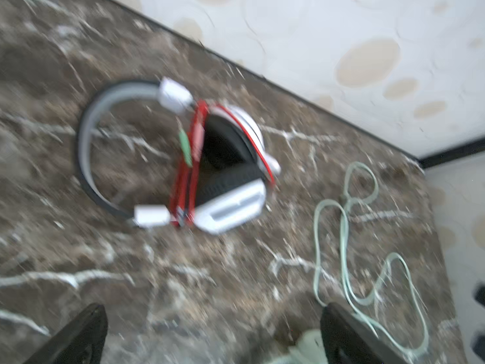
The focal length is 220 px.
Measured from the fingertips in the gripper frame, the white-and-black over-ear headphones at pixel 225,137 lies two centimetres to the right, three centimetres up and nineteen centimetres forward.
